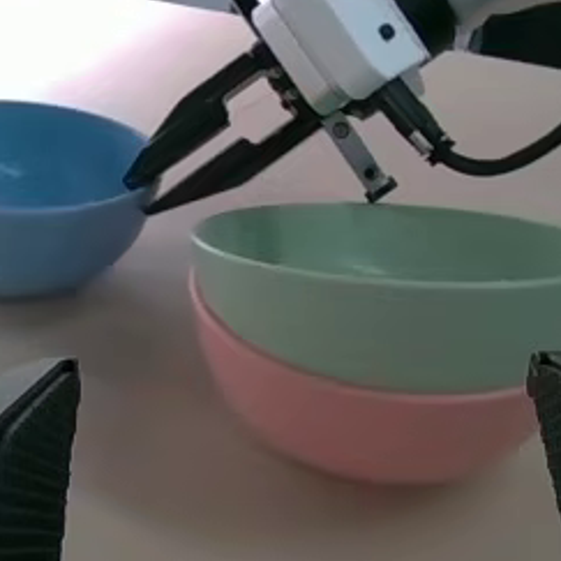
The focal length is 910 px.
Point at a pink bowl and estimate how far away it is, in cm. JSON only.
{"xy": [363, 416], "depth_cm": 25.6}
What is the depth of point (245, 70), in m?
0.328
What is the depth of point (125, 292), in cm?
39.3
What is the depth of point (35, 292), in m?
0.373
